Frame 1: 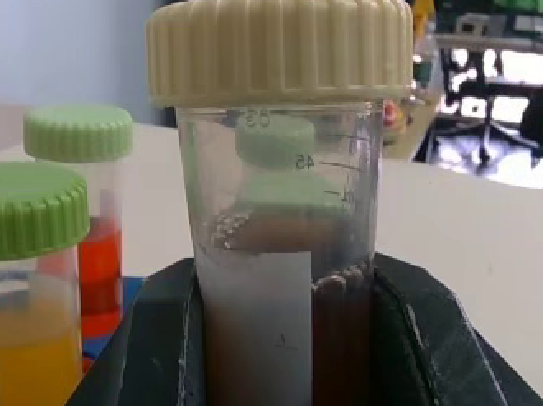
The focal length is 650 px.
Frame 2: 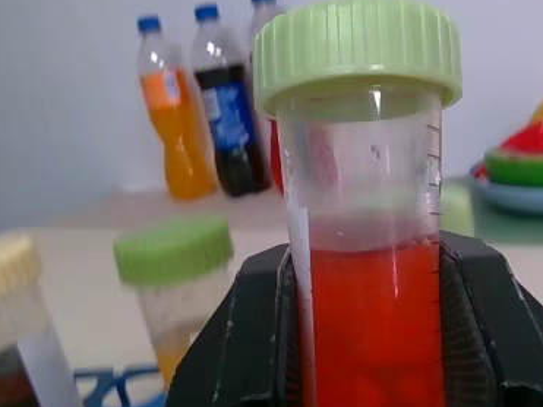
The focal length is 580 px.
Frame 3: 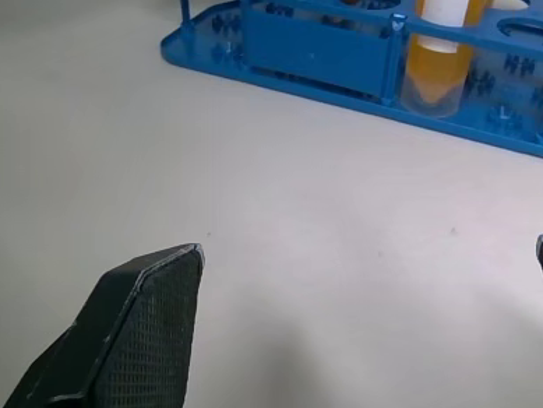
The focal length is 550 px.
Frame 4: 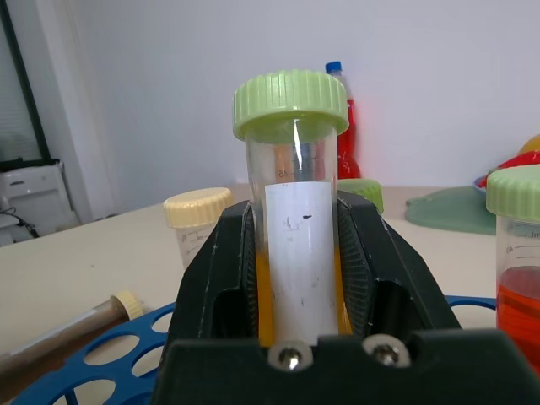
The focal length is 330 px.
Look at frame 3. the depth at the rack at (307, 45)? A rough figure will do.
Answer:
10in
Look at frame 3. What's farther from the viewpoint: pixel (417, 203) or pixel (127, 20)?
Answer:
pixel (127, 20)
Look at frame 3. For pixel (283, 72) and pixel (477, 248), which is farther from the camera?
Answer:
pixel (283, 72)
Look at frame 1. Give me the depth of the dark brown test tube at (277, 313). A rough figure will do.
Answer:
3in
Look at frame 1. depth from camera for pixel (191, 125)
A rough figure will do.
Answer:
3in
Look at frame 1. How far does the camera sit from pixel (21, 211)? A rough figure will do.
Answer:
5in
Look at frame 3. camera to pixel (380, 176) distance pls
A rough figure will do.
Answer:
8in
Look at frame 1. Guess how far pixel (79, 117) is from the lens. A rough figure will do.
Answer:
8in
